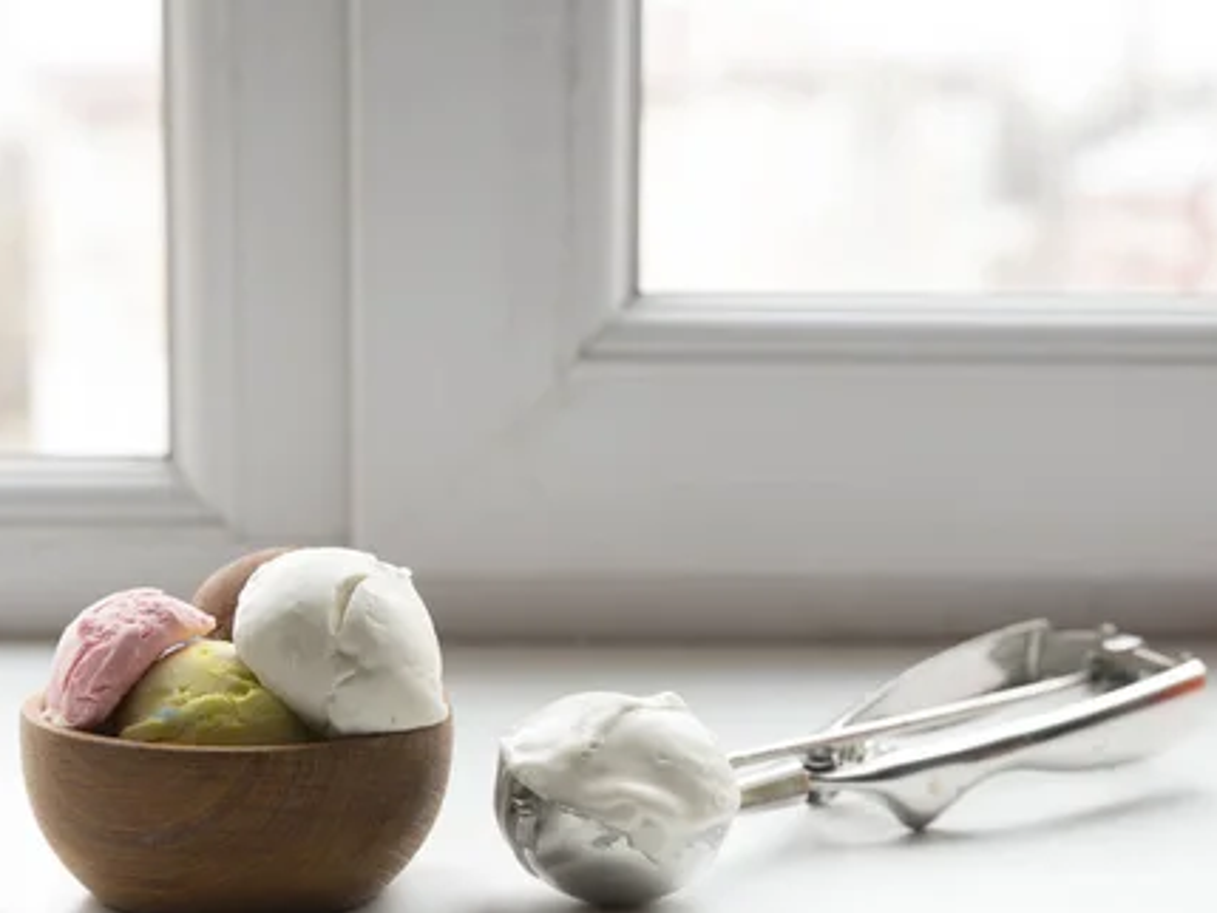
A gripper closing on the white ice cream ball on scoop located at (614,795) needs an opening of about 2.2 inches.
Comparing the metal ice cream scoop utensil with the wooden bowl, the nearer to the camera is the wooden bowl.
